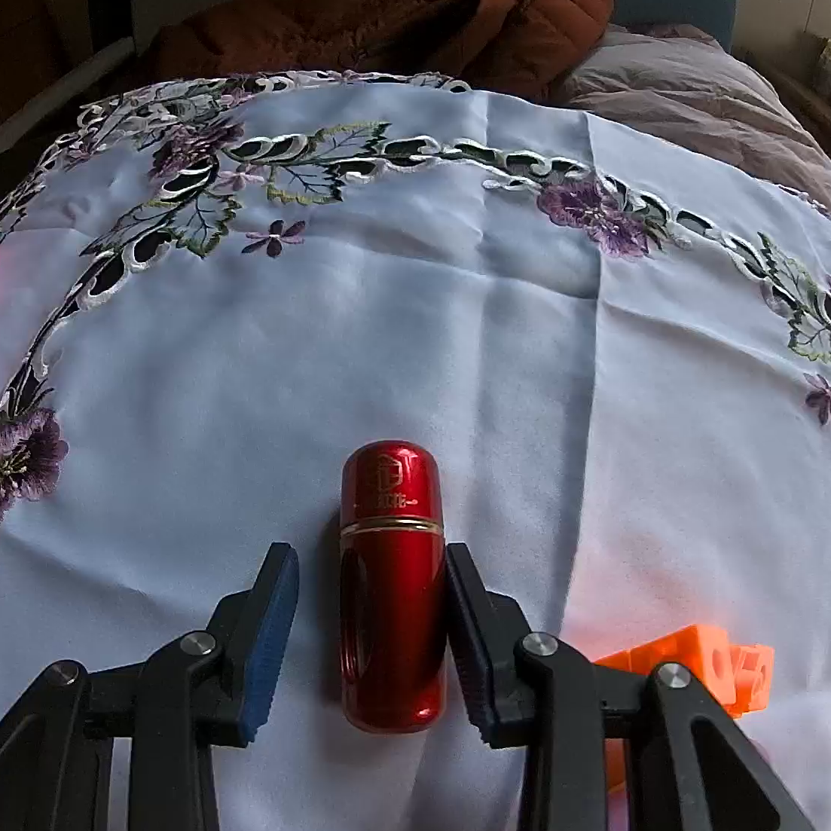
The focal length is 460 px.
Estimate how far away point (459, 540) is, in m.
0.12
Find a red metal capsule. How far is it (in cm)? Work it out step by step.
Pixel: (392, 523)
Edge pixels: (341, 586), (444, 586)
Span in pixels = 444 - 341 = 103 px
Real span ≈ 2.4 cm
Distance = focal length · real span / span in pixels = 460 · 2.4 / 103 = 10.7 cm
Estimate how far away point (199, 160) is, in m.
0.22
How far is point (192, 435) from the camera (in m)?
0.14
